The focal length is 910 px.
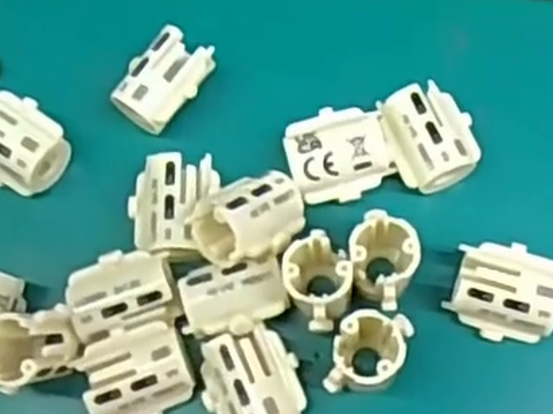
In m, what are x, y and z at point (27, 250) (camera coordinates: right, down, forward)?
(-0.057, 0.010, 0.210)

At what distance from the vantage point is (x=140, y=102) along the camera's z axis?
0.202m

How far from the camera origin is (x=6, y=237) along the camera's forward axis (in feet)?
0.685

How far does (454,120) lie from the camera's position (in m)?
0.198

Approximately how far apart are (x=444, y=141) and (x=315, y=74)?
40 mm

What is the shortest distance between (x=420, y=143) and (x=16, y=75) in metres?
0.096

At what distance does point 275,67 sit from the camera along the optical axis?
0.218 metres

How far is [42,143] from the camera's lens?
201 millimetres

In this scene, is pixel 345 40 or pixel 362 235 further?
pixel 345 40

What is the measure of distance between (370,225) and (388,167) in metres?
0.021

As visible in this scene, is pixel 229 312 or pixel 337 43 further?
pixel 337 43

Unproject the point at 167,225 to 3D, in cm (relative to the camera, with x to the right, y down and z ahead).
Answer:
(-2.3, 0.4, 19.3)

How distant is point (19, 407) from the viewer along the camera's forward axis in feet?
0.653

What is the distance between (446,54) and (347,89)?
0.082 ft

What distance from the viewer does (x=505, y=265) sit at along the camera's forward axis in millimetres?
186

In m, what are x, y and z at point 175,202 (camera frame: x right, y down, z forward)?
(-0.021, -0.001, 0.195)

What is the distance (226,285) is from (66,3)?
0.083 meters

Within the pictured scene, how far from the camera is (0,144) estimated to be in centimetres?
20.1

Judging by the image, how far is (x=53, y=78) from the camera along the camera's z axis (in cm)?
21.5

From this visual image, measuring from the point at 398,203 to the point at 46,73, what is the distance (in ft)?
0.288

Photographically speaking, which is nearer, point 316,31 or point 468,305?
point 468,305
